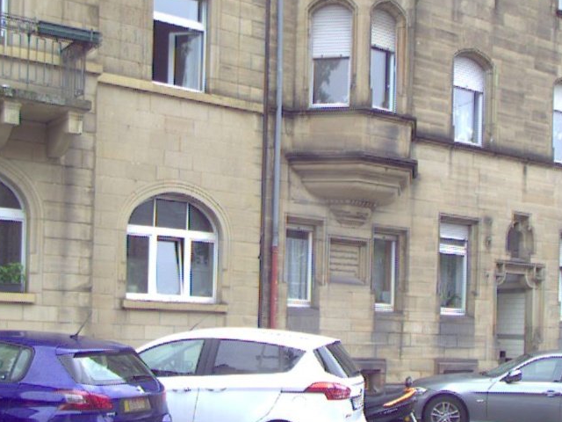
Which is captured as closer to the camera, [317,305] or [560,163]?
[317,305]

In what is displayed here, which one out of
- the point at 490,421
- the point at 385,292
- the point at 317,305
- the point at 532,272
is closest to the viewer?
the point at 490,421

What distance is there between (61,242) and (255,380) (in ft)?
18.6

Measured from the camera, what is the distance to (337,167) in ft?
56.8

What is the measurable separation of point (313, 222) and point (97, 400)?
34.9 feet

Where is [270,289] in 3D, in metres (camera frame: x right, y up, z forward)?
(-0.22, -1.46, 16.75)

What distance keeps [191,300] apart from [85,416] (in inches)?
327

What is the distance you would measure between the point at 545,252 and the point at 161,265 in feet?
35.0

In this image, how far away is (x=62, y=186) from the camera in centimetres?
1406

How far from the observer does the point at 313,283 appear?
17612mm

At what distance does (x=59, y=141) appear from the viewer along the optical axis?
44.9 ft

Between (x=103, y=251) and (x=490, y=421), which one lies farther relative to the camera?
(x=103, y=251)

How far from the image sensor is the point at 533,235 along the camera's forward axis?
21.8 meters

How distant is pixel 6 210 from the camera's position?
1368cm

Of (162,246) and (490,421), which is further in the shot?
(162,246)

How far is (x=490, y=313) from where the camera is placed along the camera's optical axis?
22.5 meters

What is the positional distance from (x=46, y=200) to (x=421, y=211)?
29.3 ft

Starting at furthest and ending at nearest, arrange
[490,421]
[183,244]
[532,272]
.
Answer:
[532,272] → [183,244] → [490,421]

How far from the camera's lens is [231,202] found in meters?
16.5

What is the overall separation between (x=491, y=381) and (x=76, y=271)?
6.85m

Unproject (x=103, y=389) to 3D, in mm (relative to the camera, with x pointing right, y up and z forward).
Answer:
(-1615, -1539, 7597)

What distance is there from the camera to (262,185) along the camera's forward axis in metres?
17.0

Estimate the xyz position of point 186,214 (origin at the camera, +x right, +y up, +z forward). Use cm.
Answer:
(-184, -8, 1677)
